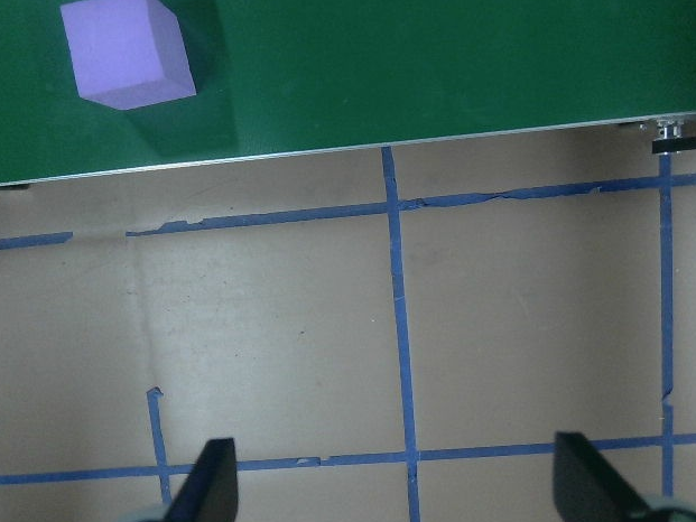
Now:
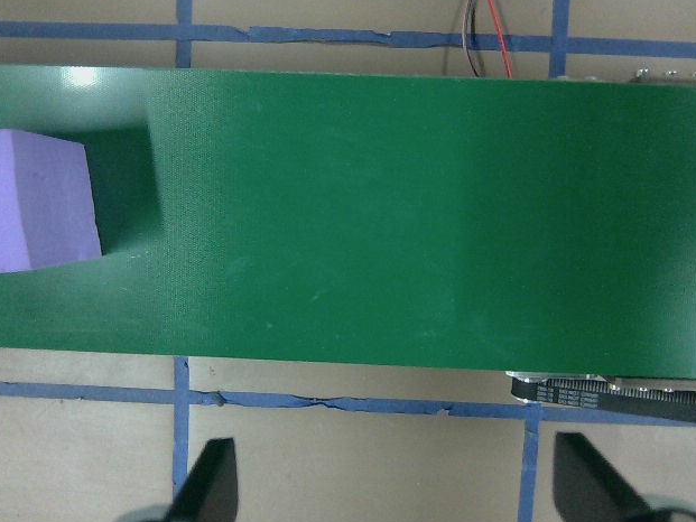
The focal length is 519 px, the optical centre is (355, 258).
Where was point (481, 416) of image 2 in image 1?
[625, 189]
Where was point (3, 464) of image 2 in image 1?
[262, 278]
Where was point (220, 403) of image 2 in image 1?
[422, 207]
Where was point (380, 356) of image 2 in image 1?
[567, 116]
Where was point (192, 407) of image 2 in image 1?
[401, 213]
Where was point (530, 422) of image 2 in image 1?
[664, 189]
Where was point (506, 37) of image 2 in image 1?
out of view
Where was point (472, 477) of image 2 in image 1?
[623, 239]
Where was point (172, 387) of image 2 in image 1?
[385, 199]
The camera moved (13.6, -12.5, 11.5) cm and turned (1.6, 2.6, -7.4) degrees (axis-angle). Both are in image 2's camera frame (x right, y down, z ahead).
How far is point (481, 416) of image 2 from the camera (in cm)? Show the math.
Same point in image 1: (625, 189)
Lens distortion: small
Without the rotation = (625, 189) rotated by (-1.6, -2.6, 7.4) degrees = (601, 238)
Shift in y = 238 − 416 = -178 px
Pixels from centre = 238 − 258 = -20 px
Depth = (focal length × move down − pixels from centre × move ahead) ÷ shift = (519 × (-12.5) − (-20) × 11.5) ÷ (-178) = (-6487.5 − (-230)) ÷ (-178) = -6257.5 ÷ (-178) = 35.2 cm
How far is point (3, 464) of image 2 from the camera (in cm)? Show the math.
Same point in image 1: (262, 278)
Lens distortion: small
Without the rotation = (262, 278) rotated by (-1.6, -2.6, 7.4) degrees = (235, 279)
Shift in x = 235 − 3 = 232 px
Pixels from centre = 235 − 355 = -120 px
Depth = (focal length × move right − pixels from centre × move ahead) ÷ shift = (519 × 13.6 − (-120) × 11.5) ÷ 232 = (7058.4 − (-1380)) ÷ 232 = 8438.4 ÷ 232 = 36.4 cm
